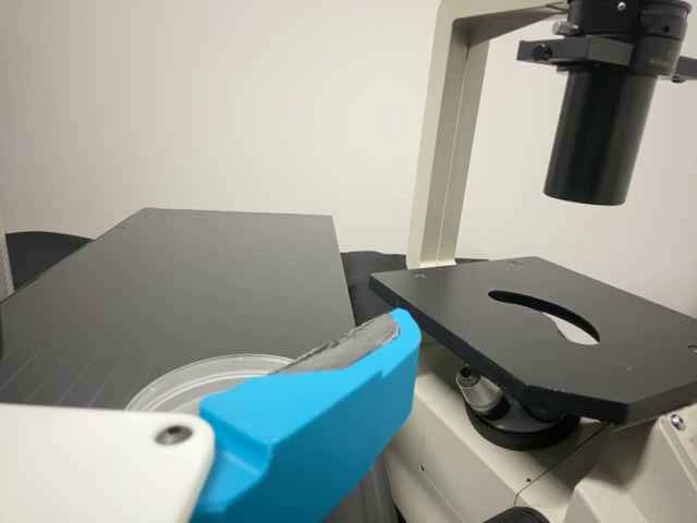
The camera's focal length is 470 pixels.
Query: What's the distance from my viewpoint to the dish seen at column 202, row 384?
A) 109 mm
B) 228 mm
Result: B
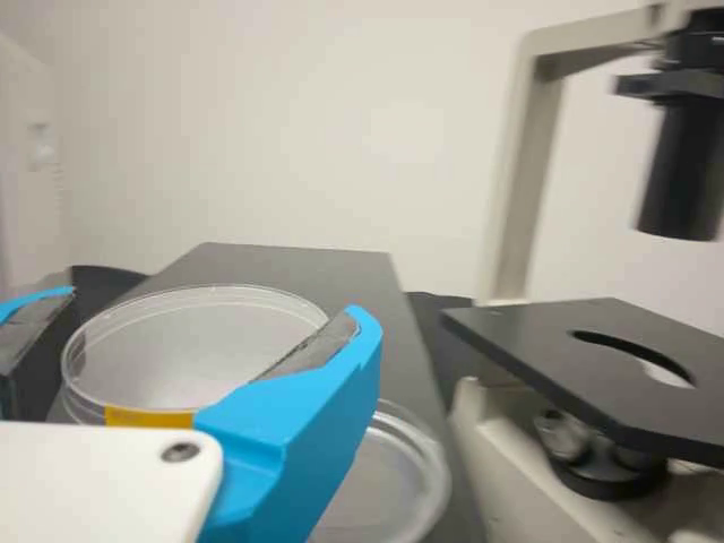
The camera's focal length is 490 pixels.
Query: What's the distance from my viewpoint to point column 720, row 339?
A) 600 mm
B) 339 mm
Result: B
